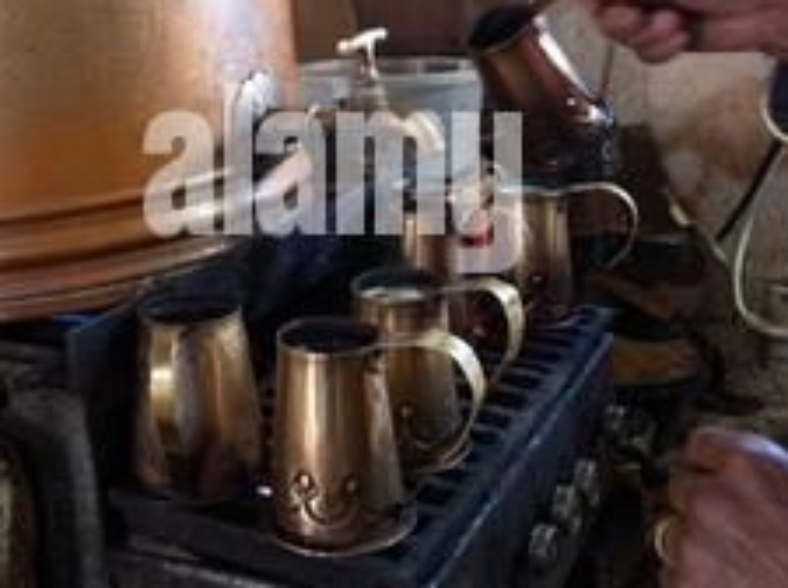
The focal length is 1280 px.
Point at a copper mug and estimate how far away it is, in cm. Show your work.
Position in the image: (344, 435)
Edges: (327, 554), (358, 323)
Apparent size = sqrt((358 - 327)**2 + (554 - 323)**2) = 233 px
Actual size ~ 12.2 cm
Depth = focal length * actual size / apparent size = 1280 * 12.2 / 233 = 67.0 cm
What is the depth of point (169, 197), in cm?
80.2
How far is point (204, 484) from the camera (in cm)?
70.7
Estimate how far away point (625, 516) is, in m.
0.986
